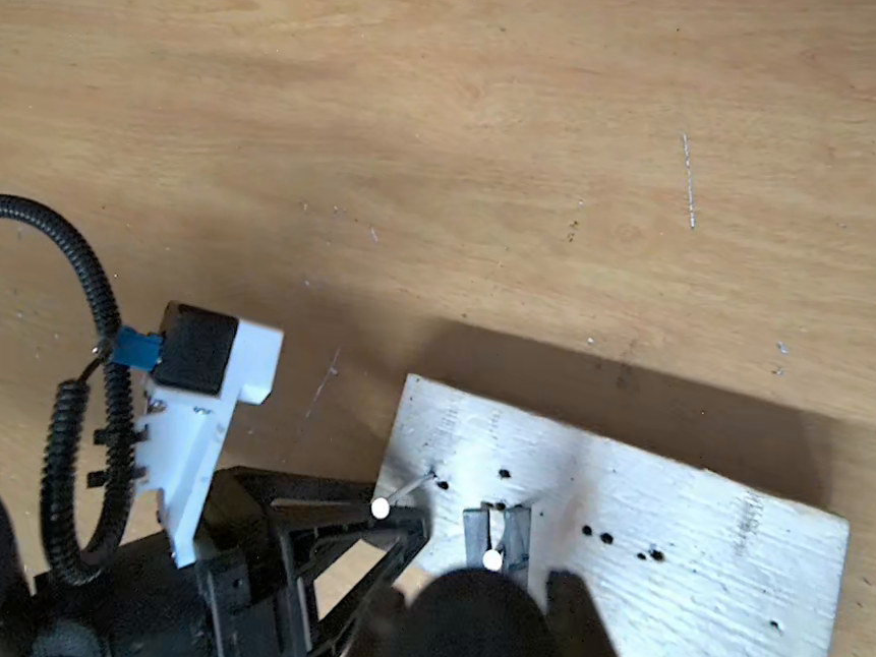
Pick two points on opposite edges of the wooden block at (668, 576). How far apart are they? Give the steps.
Real size ~ 19.9 cm
Edge pixels: (380, 476), (831, 633)
Size in pixels = sqrt((831 - 380)**2 + (633 - 476)**2) = 478 px
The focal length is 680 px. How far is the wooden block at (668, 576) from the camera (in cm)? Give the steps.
Depth = focal length * real size / size in pixels = 680 * 19.9 / 478 = 28.3 cm
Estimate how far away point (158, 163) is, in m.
0.482
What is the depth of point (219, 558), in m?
0.250
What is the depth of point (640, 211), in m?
0.375
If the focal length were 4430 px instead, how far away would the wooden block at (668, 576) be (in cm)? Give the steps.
Depth = focal length * real size / size in pixels = 4430 * 19.9 / 478 = 184.4 cm
